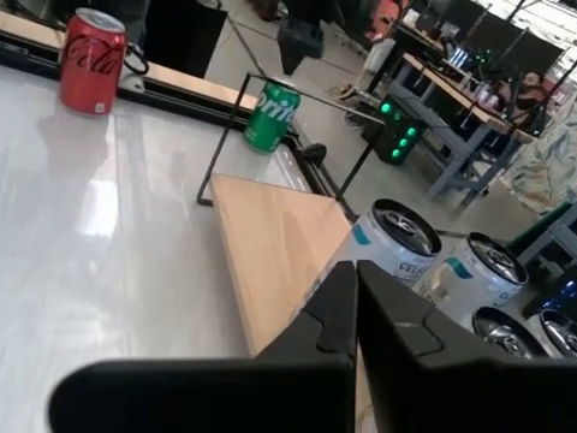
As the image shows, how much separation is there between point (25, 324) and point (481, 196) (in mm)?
4288

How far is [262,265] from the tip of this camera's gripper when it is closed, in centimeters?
30.5

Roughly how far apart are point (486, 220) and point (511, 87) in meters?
1.203

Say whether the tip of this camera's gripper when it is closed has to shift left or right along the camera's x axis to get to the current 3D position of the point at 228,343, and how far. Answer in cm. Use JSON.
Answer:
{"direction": "left", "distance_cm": 7.4}

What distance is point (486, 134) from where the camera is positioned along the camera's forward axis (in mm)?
2952

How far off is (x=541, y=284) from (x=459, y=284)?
287.7cm

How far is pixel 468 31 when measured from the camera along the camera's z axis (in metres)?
3.776

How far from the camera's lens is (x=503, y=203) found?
4185mm

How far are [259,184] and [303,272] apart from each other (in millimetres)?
153

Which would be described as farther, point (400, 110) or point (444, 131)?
point (400, 110)

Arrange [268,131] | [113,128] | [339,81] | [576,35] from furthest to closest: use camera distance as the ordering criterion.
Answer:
[339,81] > [576,35] > [268,131] > [113,128]

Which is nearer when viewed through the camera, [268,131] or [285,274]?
[285,274]

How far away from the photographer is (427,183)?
358.3cm

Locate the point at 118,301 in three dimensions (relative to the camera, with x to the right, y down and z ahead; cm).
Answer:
(-15.1, 7.6, 35.7)

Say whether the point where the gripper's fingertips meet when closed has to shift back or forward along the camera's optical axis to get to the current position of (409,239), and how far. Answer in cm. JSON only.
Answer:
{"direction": "forward", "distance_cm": 14.1}

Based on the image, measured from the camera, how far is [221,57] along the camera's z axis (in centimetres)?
365.7

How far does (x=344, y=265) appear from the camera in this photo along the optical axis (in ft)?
0.331

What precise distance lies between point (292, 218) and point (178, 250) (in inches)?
5.72

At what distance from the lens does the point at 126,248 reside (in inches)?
15.99

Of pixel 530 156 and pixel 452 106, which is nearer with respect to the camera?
pixel 452 106

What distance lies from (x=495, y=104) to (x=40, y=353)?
3.496 metres

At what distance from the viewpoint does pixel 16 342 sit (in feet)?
0.974

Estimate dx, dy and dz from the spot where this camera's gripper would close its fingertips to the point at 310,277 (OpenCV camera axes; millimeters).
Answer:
(7, 49, 319)

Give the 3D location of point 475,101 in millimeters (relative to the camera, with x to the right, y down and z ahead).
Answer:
(1518, -931, 3036)

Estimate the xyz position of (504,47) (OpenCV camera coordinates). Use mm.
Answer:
(2118, -1657, 3635)

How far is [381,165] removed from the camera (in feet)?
11.195

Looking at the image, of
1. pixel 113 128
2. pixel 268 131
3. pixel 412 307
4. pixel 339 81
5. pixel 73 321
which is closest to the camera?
pixel 412 307
